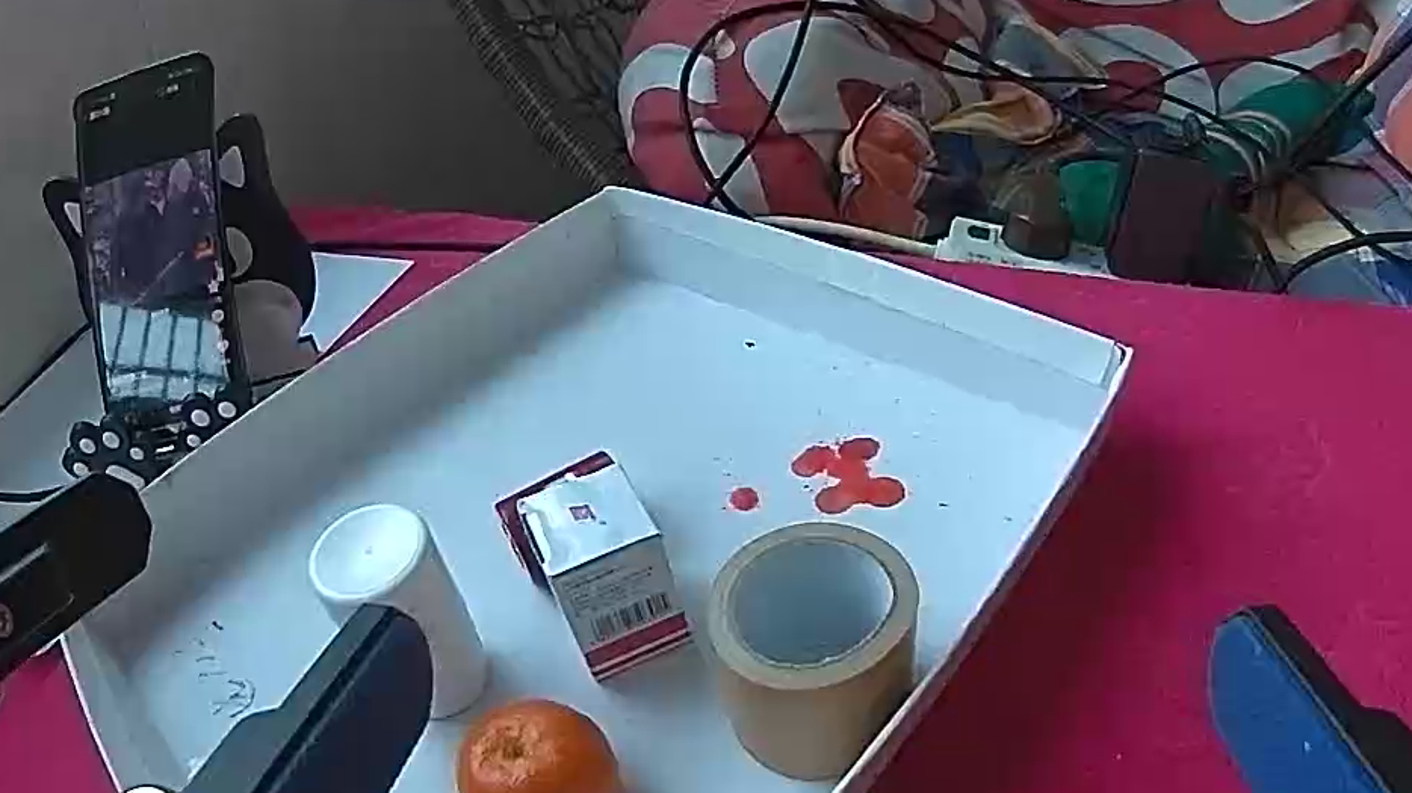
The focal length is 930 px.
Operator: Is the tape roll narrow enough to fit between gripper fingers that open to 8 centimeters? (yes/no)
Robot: Yes.
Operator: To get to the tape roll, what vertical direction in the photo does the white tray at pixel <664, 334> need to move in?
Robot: Down.
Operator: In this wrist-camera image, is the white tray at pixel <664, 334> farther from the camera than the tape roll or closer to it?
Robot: Farther.
